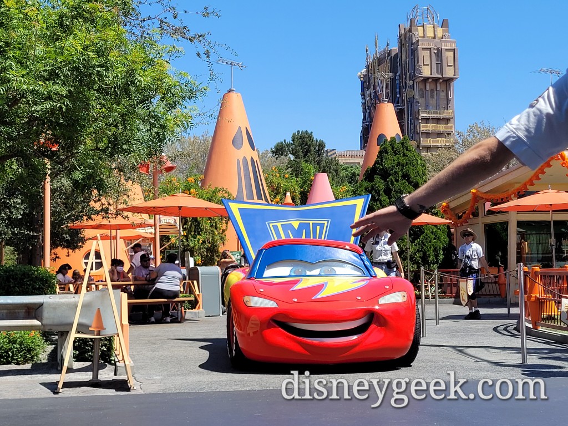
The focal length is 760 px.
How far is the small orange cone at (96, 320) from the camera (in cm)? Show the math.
Opposite edges: (97, 308), (97, 331)
Physical size ≈ 21.8 cm
Size in pixels = 331 − 308 = 23 px
Depth = focal length × physical size ÷ size in pixels = 760 × 21.8 ÷ 23 = 720.3 cm
